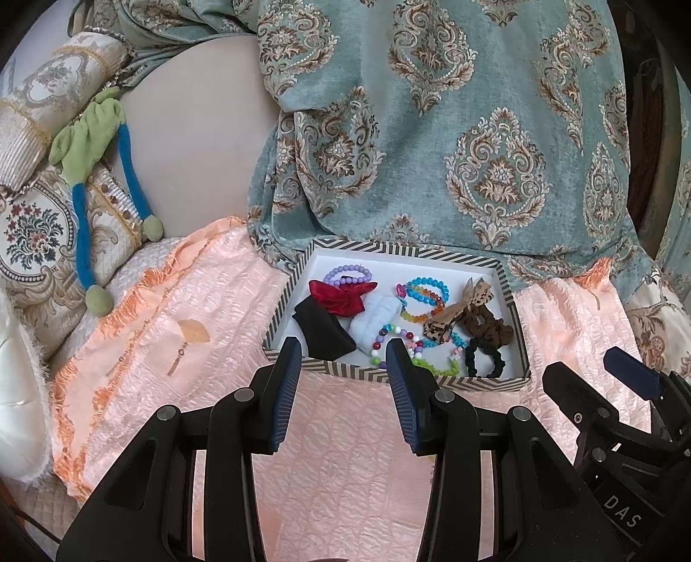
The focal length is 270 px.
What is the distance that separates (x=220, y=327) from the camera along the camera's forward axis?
0.365 metres

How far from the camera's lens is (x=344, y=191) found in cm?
47.0

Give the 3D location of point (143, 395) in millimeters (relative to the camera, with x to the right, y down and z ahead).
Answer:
(-269, 151, 263)

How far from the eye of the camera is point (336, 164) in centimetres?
45.2

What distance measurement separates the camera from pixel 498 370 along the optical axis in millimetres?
271

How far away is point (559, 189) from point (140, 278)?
0.808 metres

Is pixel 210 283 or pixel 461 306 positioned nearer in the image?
pixel 461 306

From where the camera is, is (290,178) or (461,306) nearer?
(461,306)

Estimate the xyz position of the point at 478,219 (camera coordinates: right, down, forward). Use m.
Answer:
(0.244, -0.115, 0.424)

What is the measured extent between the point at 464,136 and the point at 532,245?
241mm

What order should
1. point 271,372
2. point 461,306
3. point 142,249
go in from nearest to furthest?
1. point 271,372
2. point 461,306
3. point 142,249

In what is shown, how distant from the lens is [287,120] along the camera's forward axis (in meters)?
0.401

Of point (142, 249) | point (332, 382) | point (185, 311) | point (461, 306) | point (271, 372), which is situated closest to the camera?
point (271, 372)

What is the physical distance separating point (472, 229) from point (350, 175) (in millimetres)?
240

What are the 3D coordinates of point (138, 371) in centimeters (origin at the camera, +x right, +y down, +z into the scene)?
(-29.5, 12.8, 28.8)

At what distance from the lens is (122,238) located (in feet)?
1.668

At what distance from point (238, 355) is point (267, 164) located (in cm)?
33.6

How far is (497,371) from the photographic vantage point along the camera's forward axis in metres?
0.271

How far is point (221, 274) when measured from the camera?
0.438 metres

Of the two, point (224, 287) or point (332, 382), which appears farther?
point (224, 287)

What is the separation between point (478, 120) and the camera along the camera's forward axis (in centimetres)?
36.6

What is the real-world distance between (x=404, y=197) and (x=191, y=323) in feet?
1.358

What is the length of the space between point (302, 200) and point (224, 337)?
0.891 ft
